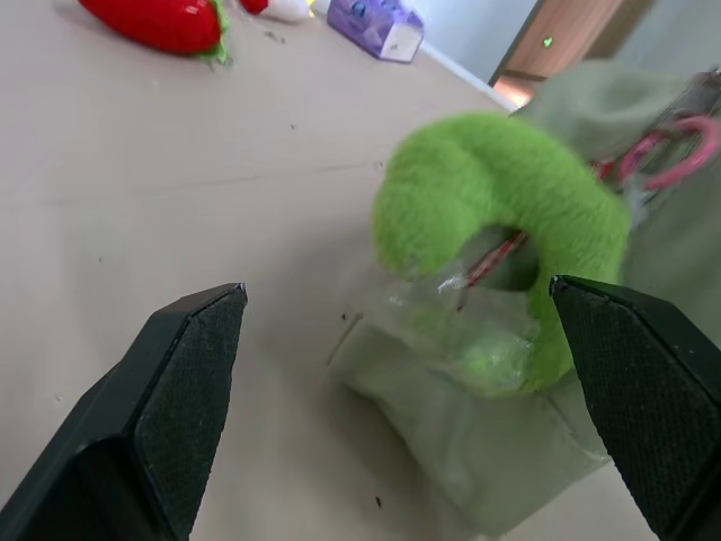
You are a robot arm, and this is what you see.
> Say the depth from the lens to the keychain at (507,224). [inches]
4.8 inches from the camera.
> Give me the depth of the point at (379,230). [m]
Roughly 0.116 meters from the viewpoint.
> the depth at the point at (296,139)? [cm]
Its depth is about 34.9 centimeters.
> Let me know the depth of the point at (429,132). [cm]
I'd estimate 11.4 centimeters.
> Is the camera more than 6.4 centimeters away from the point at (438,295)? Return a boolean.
True
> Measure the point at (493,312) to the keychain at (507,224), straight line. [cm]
I get 2.5 centimeters.
